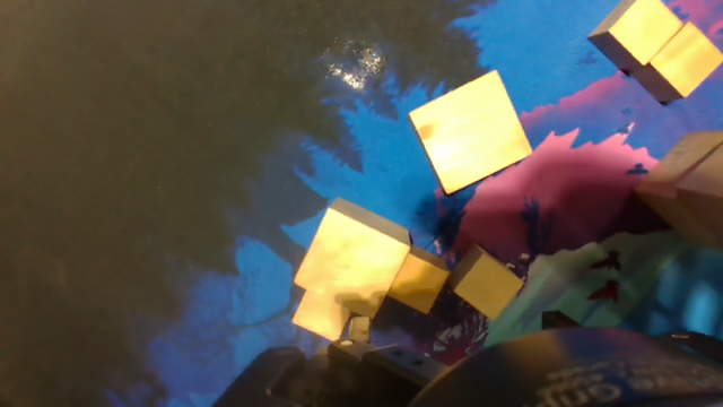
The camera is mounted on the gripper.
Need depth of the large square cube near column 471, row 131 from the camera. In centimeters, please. Approximately 27.1 cm.
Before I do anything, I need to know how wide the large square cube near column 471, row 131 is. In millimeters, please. Best guess: 52 mm.
